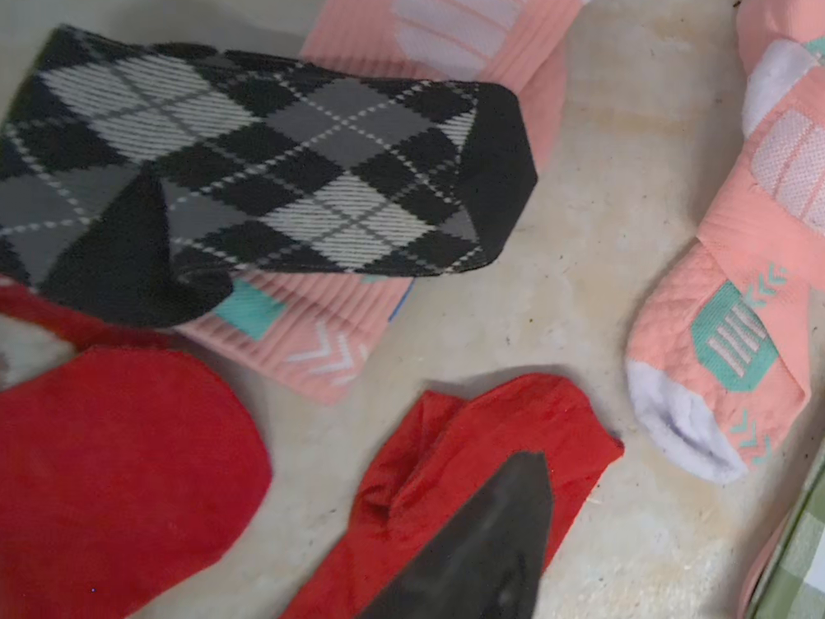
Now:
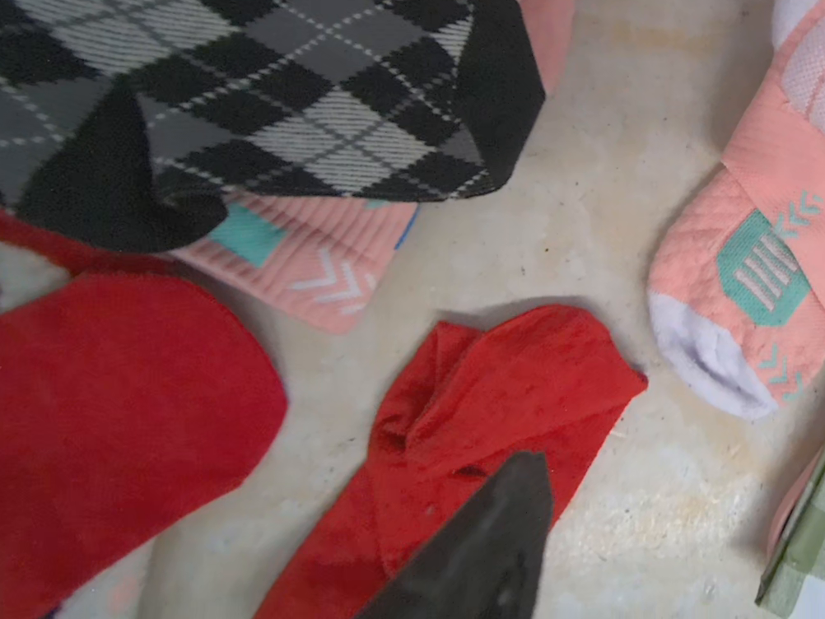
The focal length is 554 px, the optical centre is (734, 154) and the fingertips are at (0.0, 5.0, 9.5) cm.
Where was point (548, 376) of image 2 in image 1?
[529, 443]
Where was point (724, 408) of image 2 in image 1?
[697, 473]
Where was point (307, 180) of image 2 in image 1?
[313, 258]
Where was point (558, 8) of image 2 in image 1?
[550, 97]
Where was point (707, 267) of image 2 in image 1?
[682, 335]
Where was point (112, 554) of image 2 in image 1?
out of view
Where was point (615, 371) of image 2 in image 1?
[593, 438]
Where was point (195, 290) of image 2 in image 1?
[194, 364]
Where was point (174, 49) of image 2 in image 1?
[199, 138]
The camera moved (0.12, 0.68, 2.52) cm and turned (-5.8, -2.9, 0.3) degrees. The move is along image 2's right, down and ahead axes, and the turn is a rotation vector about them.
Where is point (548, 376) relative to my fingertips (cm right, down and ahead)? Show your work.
Match in image 1: (529, 443)
Lens distortion: small
Corrected for the turn = (529, 443) rotated by (5.8, 2.9, -0.3) degrees = (570, 372)
Shift in x = 570 - 548 = 22 px
Pixels from centre = 570 - 734 = -164 px
Depth = (focal length * move right - pixels from centre * move ahead) / shift = (554 * 0.12 - (-164) * 2.52) / 22 = (66.48 - (-413.28)) / 22 = 479.76 / 22 = 21.8 cm
Right of the camera ≈ -7.4 cm
Down from the camera ≈ 8.2 cm
From the fingertips = (right, down, depth) - fingertips = (-7.4, 8.2, 21.8) - (0.0, 5.0, 9.5) = (-7.4, 3.2, 12.3) cm
Would closing now pinch that exact spot? no
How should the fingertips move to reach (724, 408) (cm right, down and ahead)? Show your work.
Match in image 1: (697, 473)
Lens distortion: small
Corrected for the turn = (697, 473) rotated by (5.8, 2.9, -0.3) degrees = (728, 402)
Shift in y = 402 - 408 = -6 px, too small to triangulate
Depth ≈ 23.6 cm
Right of the camera ≈ -0.4 cm
Down from the camera ≈ 10.1 cm
From the fingertips = (right, down, depth) - fingertips = (-0.4, 10.1, 23.6) - (0.0, 5.0, 9.5) = (-0.4, 5.1, 14.1) cm
Would closing now pinch that exact spot? no
